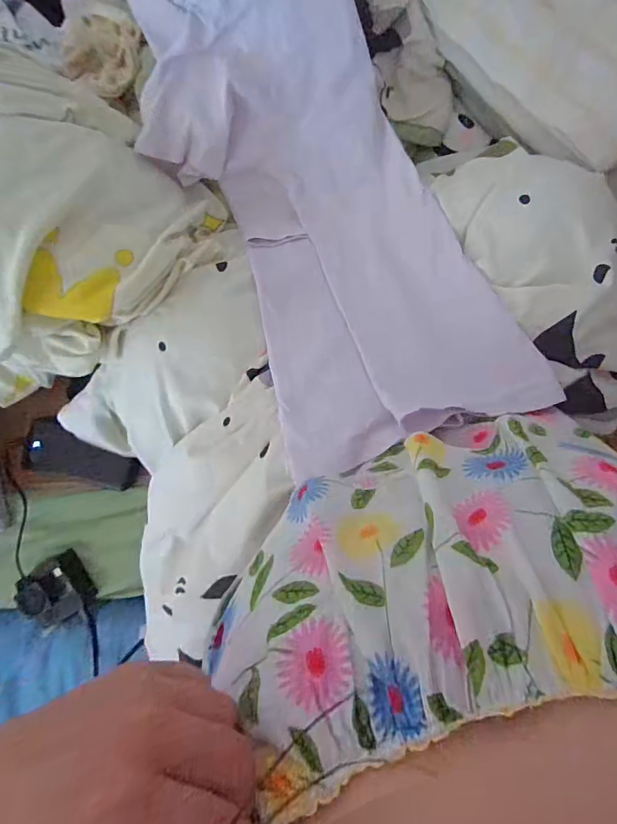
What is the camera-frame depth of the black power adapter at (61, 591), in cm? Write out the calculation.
Edges: (18, 610), (90, 574)
Physical size across the line of sight ≈ 11.0 cm
Size in the image = √((90 - 18)² + (610 - 574)²) = 80 px
Focal length ≈ 430 px
Distance = focal length × physical size / size in the image = 430 × 11.0 / 80 = 59.1 cm
